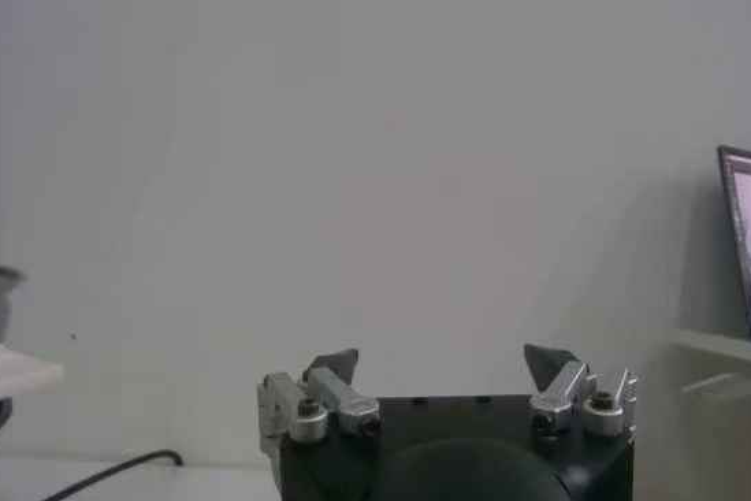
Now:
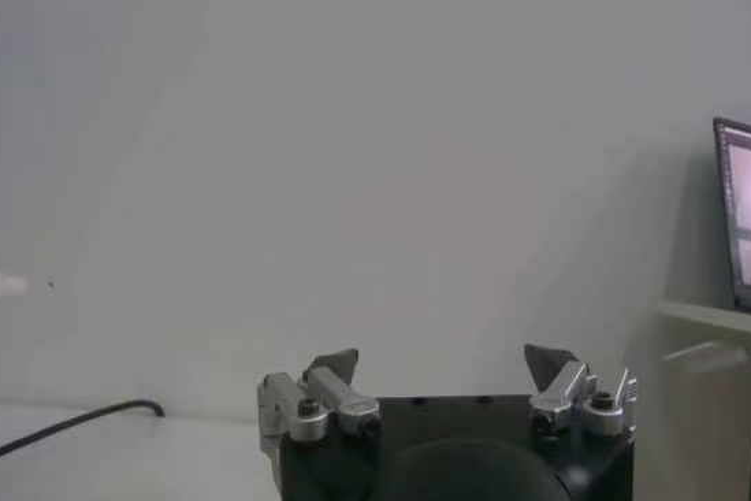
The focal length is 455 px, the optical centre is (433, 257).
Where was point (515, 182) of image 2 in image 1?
[523, 219]
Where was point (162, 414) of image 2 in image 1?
[181, 463]
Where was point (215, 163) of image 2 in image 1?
[231, 213]
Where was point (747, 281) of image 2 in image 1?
out of view
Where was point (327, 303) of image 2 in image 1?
[342, 345]
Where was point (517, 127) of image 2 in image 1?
[523, 165]
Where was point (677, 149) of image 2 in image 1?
[683, 179]
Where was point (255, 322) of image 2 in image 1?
[272, 367]
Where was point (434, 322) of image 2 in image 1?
[448, 360]
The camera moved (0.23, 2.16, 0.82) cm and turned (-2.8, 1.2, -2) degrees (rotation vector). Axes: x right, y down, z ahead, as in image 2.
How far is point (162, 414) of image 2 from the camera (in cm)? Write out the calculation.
In image 1: (181, 463)
Lens distortion: small
Without the rotation = (181, 463) rotated by (2.8, -1.2, 2) degrees = (167, 430)
Disparity in y = 430 - 414 = 16 px
Pixels from centre = 430 - 257 = 173 px
Depth = (focal length × move down - pixels from centre × move ahead) / disparity = (455 × 2.16 - 173 × 0.82) / 16 = (982.8 - 141.86) / 16 = 840.94 / 16 = 52.6 cm
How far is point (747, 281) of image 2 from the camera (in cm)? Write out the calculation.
In image 1: out of view, so can't triangulate
Depth ≈ 56.4 cm
